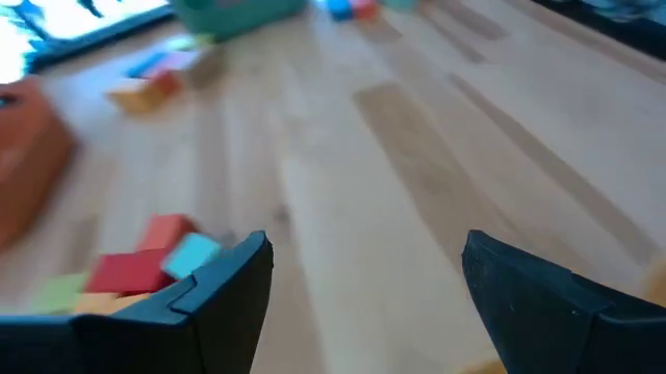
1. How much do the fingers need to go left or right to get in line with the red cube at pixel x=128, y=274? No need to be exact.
left 0.15 meters
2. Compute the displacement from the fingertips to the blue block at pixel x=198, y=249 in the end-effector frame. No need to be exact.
left 0.10 meters; down 0.06 meters; forward 0.10 meters
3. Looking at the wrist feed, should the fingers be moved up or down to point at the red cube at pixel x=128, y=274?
down
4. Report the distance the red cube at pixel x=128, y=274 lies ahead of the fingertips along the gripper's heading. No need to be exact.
0.09 meters
